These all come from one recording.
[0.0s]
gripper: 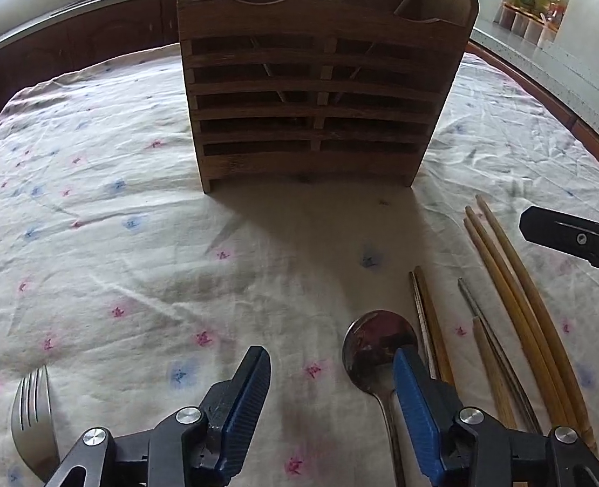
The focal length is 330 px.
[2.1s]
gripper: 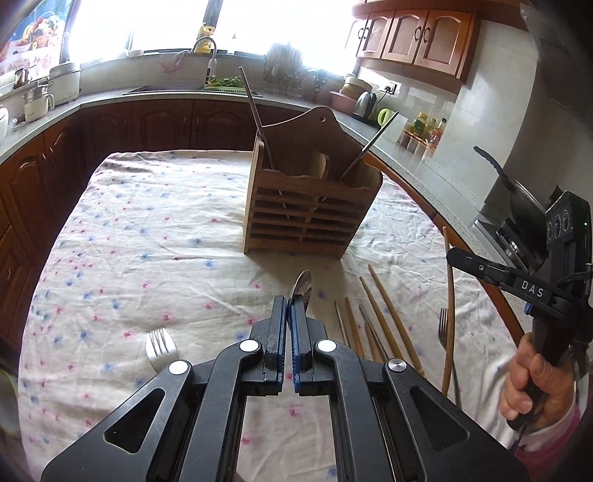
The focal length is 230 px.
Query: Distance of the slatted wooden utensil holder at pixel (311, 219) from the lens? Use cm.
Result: Estimated at 27.0 centimeters.
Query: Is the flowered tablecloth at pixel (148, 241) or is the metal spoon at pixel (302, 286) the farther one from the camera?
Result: The farther one is the flowered tablecloth.
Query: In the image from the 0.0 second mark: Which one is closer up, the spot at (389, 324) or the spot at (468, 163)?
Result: The spot at (389, 324) is closest.
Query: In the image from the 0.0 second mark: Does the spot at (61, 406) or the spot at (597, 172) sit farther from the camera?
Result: The farther one is the spot at (597, 172).
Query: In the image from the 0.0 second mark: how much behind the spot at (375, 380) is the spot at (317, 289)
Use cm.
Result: Around 3.2 centimeters, I think.
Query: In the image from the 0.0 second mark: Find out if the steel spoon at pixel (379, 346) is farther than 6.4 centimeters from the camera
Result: yes
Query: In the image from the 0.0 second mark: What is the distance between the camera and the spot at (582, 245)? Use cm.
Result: Estimated at 11.0 centimeters.
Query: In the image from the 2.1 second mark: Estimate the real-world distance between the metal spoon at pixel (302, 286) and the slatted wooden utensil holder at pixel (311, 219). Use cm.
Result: About 14.9 centimeters.
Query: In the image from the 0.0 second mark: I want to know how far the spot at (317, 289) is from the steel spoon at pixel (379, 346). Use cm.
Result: About 4.5 centimeters.
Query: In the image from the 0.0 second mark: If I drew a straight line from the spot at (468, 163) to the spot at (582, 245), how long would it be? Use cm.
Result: Close to 15.3 centimeters.
